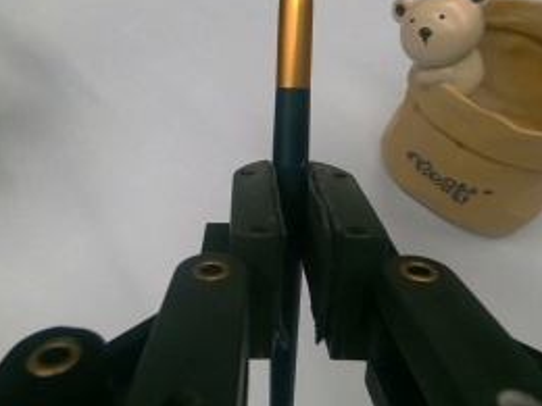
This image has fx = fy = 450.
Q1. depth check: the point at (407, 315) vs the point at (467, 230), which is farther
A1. the point at (467, 230)

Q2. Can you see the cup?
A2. yes

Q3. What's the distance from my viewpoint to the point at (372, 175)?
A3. approx. 24.3 cm

